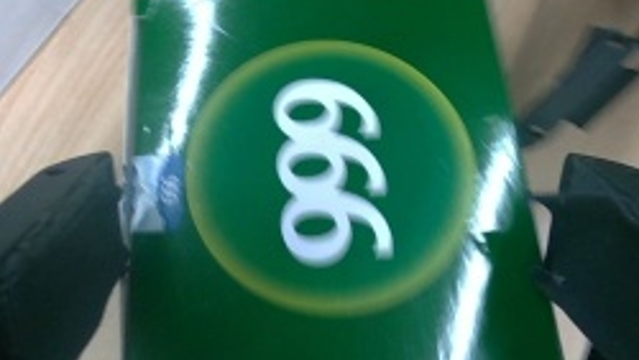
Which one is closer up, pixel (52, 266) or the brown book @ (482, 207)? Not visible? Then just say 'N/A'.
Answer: N/A
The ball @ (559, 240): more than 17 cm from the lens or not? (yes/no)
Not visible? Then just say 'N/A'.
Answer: N/A
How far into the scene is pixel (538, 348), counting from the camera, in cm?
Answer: 9.6 cm
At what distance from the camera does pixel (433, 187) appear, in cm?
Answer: 10.7 cm
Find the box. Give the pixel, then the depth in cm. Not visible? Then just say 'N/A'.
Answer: (331, 200), 10.1 cm
